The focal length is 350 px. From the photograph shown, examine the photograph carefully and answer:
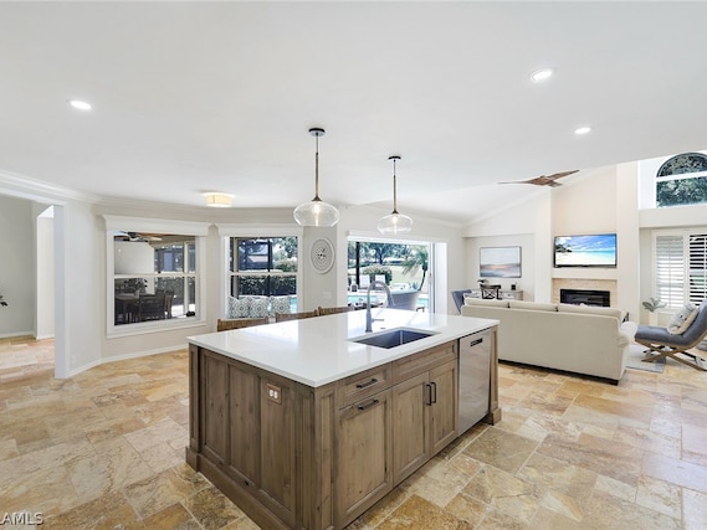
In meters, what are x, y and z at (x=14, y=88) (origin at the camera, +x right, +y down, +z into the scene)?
(-1.74, -0.90, 1.78)

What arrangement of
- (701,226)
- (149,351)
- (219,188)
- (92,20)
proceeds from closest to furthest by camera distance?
(92,20) < (219,188) < (149,351) < (701,226)

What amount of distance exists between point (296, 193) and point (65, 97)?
9.04ft

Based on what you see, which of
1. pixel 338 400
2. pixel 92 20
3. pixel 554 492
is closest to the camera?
pixel 92 20

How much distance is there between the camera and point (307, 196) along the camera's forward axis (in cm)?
475

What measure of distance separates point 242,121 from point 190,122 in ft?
1.11

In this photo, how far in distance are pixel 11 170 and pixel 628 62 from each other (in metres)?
4.89

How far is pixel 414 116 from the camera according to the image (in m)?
2.19

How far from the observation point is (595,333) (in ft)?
13.0

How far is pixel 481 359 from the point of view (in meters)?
2.92

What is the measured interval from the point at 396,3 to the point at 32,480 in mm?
3380

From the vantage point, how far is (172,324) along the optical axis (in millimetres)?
5524

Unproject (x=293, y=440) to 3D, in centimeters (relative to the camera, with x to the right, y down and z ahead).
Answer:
(-29, 86, 171)

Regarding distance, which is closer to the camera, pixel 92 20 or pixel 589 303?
pixel 92 20

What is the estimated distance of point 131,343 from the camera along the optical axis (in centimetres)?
511

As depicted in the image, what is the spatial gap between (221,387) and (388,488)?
1.17 metres

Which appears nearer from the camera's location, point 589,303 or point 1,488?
point 1,488

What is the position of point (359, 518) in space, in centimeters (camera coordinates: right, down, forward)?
(3, 139, 192)

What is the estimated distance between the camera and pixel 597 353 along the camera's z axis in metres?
3.98

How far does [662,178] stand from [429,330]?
740 centimetres

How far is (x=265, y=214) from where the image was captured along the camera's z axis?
5.83 m

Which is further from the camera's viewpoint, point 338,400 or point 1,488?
point 1,488

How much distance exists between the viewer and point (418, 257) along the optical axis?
893 cm
